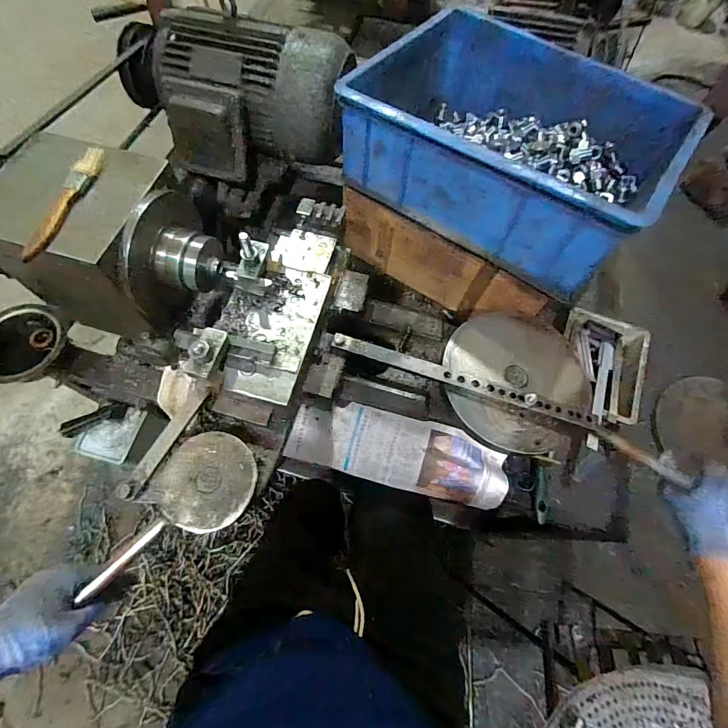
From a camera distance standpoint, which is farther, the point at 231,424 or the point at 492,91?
the point at 492,91

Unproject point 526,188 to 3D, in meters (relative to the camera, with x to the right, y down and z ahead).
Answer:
(0.181, -0.198, 0.438)

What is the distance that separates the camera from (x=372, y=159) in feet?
1.77

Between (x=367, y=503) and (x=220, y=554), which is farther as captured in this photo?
(x=220, y=554)

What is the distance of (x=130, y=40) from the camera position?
607 mm

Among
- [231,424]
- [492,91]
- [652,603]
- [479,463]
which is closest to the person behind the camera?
[231,424]

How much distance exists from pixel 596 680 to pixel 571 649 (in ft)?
0.13

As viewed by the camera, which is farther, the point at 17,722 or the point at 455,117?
the point at 17,722

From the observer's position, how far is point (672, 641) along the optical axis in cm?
62.4

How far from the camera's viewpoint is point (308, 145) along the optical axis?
625 mm

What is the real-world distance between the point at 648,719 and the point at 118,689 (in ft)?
3.85

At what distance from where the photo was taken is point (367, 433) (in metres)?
0.59

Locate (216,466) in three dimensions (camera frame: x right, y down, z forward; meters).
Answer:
(-0.160, 0.109, 0.427)

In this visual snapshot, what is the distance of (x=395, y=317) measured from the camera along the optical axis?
0.57 meters

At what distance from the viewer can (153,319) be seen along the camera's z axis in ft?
1.60

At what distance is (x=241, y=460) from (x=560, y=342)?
433 mm

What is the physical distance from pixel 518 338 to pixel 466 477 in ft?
0.68

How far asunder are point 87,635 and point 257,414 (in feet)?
3.42

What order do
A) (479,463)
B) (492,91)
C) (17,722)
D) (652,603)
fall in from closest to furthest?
(479,463) → (492,91) → (17,722) → (652,603)

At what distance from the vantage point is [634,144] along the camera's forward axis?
56.8 centimetres

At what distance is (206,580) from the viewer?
3.603 feet

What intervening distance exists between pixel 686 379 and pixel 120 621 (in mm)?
1877

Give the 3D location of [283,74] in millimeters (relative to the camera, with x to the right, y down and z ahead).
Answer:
(-118, -423, 545)
